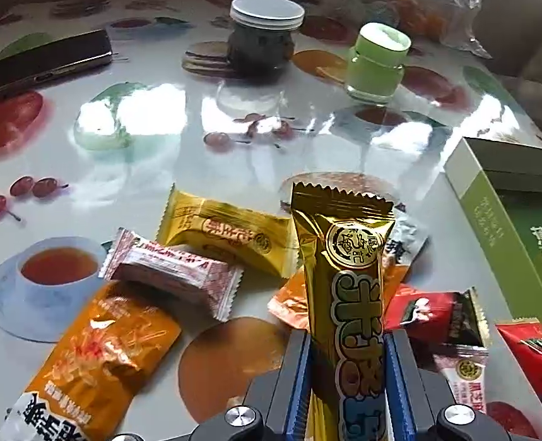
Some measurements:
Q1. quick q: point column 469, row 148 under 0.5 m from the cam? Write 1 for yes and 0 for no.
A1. 1

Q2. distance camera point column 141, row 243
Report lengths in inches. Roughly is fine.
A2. 8 in

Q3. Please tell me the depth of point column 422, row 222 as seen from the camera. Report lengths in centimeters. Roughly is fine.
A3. 26 cm

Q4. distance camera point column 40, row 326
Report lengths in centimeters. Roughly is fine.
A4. 18 cm

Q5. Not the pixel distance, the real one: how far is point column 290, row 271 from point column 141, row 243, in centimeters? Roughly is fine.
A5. 8 cm

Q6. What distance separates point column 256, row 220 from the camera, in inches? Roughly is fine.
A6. 9 in

